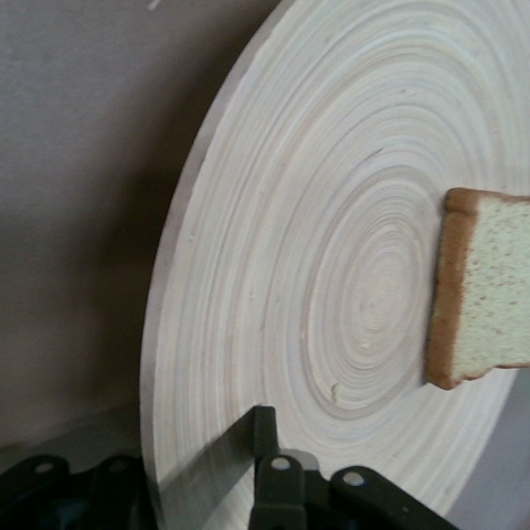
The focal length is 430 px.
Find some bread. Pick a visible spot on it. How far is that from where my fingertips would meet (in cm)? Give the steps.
Where the fingertips would meet: at (227, 431), depth ≈ 16.4 cm
Bread: at (521, 258), depth ≈ 24.9 cm
Forward = object depth - fingertip depth = 24.9 - 16.4 = 8.5 cm
Right of the fingertips ≈ 16.7 cm
Down from the fingertips ≈ -6.9 cm
Distance = sqrt(forward^2 + right^2 + down^2) = sqrt(8.5^2 + 16.7^2 + (-6.9)^2) = 20.0 cm
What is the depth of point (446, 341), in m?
0.243
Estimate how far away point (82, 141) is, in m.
0.118
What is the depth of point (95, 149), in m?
0.121
